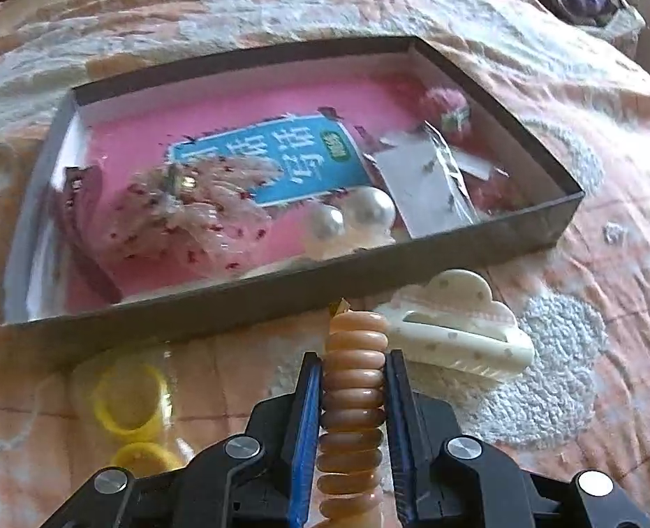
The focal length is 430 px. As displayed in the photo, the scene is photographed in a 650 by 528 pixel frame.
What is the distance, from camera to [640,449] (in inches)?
6.39

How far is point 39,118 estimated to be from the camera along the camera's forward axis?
1.047ft

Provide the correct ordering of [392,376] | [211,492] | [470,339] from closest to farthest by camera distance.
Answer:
[211,492], [392,376], [470,339]

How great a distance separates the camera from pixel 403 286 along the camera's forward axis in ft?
0.68

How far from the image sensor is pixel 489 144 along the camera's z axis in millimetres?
282

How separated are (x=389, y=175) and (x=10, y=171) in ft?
0.94

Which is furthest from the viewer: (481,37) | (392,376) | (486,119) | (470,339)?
(481,37)

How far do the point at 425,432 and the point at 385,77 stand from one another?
338 millimetres

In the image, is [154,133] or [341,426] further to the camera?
[154,133]

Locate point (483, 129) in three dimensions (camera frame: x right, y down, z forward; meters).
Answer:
(0.114, -0.098, 0.286)

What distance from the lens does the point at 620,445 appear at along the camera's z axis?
0.16m

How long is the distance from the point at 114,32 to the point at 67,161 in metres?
0.30

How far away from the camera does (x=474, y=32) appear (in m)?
0.46

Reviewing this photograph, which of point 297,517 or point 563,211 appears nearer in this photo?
point 297,517

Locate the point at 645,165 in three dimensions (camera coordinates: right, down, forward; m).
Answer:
(0.281, -0.088, 0.296)

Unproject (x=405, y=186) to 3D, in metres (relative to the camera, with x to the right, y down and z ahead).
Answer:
(0.044, -0.043, 0.229)

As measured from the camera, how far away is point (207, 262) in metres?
0.20

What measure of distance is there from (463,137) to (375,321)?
20.2 centimetres

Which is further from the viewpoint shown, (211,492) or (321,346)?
(321,346)

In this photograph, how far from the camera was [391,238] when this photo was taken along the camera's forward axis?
7.91 inches

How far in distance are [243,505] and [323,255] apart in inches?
5.31

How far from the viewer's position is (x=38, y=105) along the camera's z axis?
334mm

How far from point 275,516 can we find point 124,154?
280 mm
